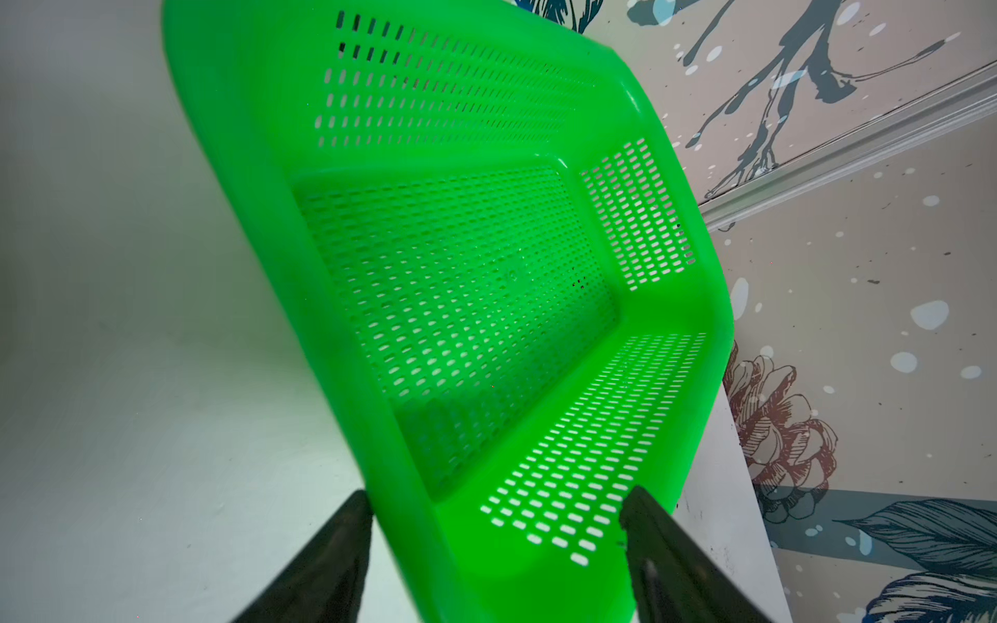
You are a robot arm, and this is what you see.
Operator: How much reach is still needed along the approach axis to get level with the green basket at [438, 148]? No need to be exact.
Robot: 20 centimetres
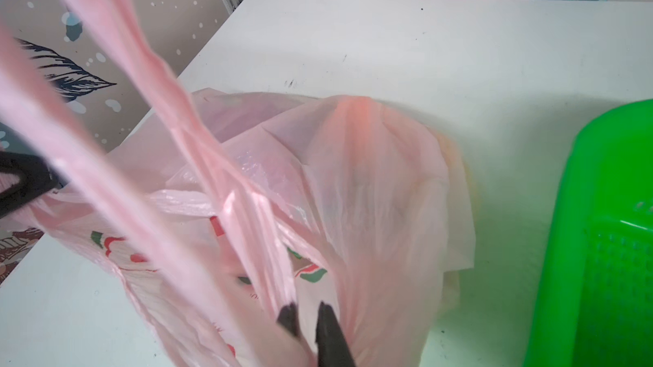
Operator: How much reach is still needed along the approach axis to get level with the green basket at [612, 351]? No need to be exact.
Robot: 5 centimetres
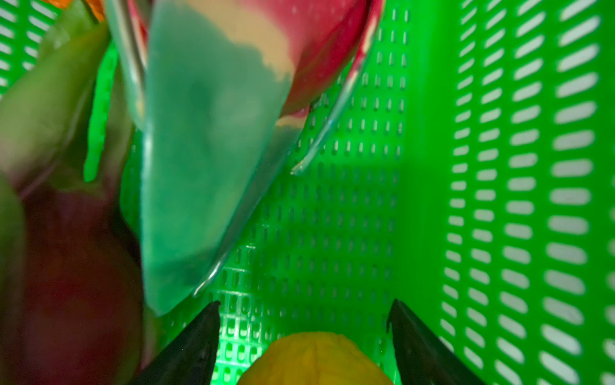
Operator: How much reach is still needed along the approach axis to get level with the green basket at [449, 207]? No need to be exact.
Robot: 2 centimetres
